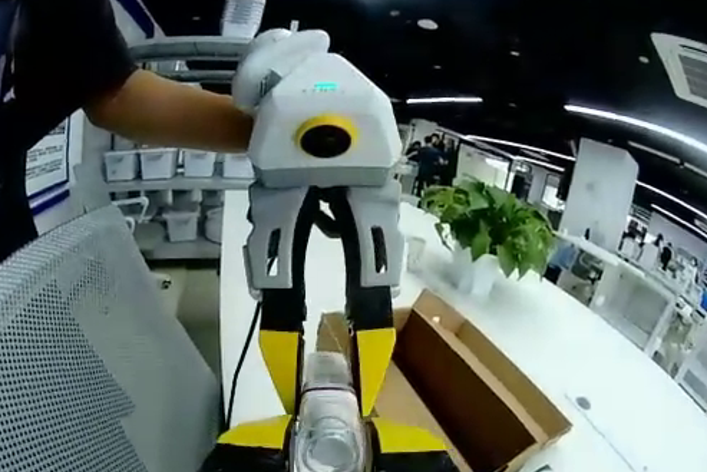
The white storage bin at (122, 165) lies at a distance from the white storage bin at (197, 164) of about 0.60 m.
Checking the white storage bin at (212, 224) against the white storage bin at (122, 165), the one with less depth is the white storage bin at (122, 165).
